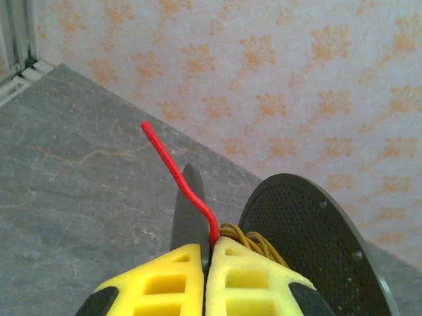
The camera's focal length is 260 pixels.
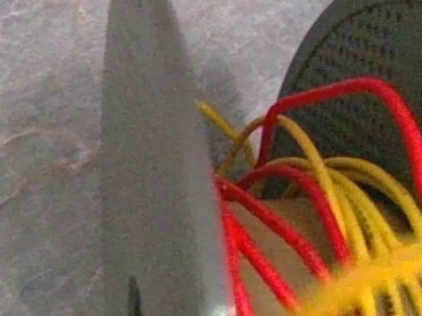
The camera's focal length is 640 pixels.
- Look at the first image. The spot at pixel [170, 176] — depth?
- 463 millimeters
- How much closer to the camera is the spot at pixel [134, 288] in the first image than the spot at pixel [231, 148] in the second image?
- 188 millimeters
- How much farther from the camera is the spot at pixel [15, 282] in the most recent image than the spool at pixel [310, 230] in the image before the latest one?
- 98 millimeters
